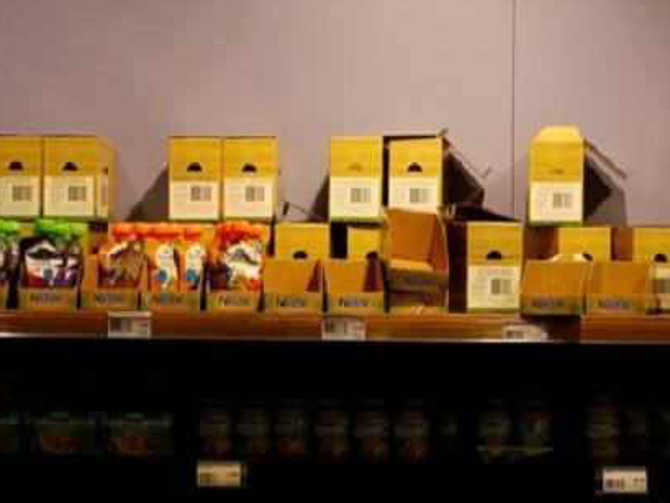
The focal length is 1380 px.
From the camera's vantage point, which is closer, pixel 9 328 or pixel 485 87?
pixel 9 328

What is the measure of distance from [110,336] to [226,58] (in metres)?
1.04

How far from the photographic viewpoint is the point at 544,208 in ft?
12.0

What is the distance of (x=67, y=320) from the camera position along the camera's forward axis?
11.2ft

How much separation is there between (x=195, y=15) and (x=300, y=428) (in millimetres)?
1278

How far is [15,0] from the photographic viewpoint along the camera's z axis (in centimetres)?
405

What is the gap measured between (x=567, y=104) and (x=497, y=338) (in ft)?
3.07

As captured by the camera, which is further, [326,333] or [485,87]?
[485,87]

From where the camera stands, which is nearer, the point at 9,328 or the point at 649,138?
the point at 9,328

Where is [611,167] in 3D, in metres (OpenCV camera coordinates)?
(0.80, -0.24, 3.99)

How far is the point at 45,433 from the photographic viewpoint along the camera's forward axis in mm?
3600

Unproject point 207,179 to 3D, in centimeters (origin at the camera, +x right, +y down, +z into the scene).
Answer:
(-34, -19, 369)

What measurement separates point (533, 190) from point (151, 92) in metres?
1.17

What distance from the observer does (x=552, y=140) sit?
368 cm

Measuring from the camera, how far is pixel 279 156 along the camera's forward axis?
4.02 m

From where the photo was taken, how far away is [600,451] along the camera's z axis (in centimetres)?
356

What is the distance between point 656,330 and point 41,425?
158 centimetres

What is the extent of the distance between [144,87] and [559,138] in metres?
1.22

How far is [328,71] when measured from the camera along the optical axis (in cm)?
403

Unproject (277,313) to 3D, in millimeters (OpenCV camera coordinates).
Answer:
(-141, 153, 3406)

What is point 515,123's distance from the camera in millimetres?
4012
